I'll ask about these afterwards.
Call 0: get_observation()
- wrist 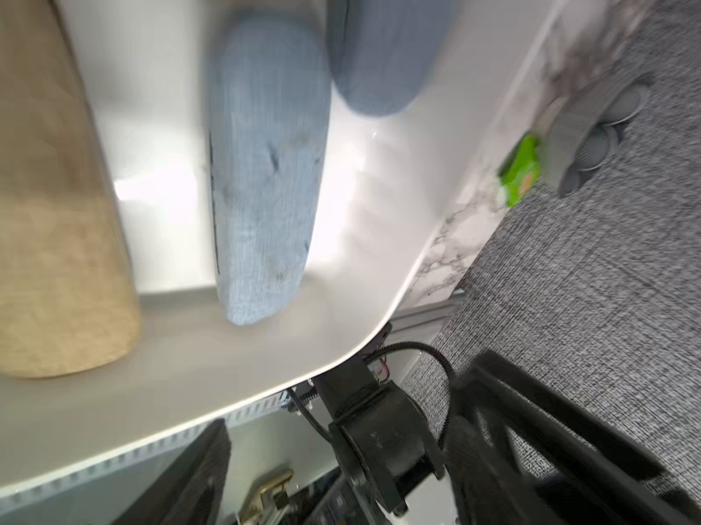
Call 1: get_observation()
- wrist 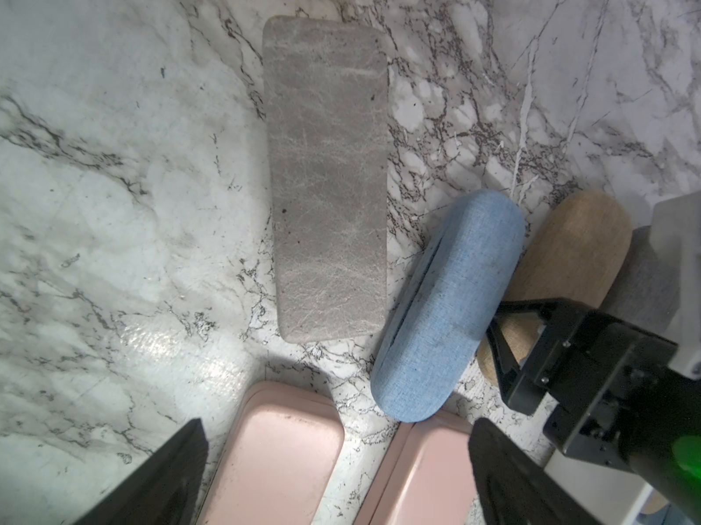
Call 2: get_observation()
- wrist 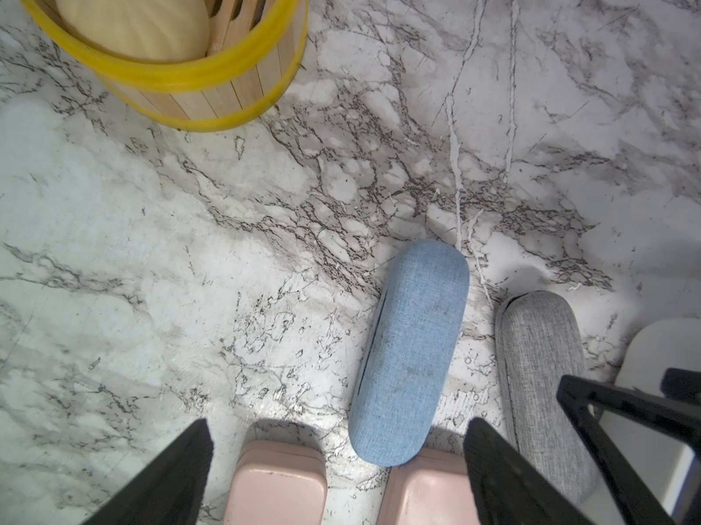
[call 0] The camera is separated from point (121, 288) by 0.130 metres.
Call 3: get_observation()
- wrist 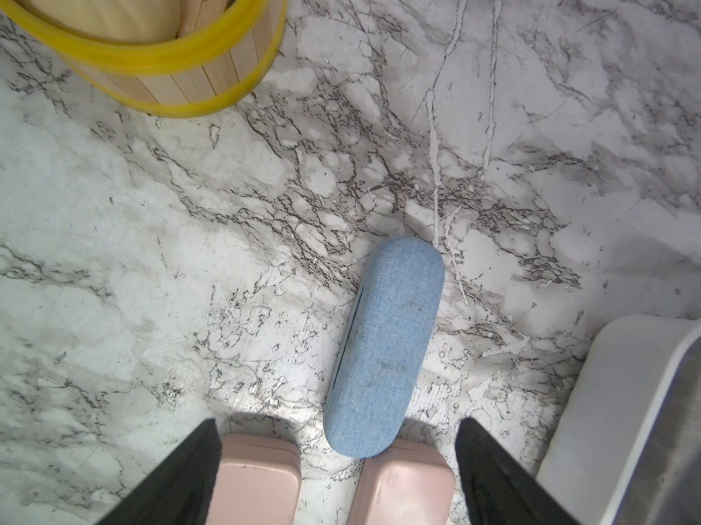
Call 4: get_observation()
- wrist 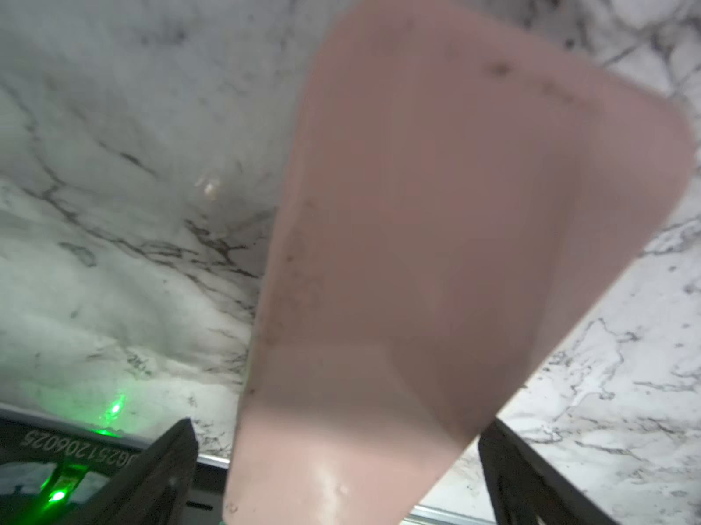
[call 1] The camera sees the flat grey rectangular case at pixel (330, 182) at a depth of 0.160 metres.
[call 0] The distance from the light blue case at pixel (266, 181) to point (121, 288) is 0.083 metres.
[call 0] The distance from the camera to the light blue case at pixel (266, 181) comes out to 0.139 metres.
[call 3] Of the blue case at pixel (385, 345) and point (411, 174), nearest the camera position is the blue case at pixel (385, 345).
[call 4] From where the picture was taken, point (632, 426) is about 0.137 metres away.
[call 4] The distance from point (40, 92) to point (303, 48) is 0.058 metres.
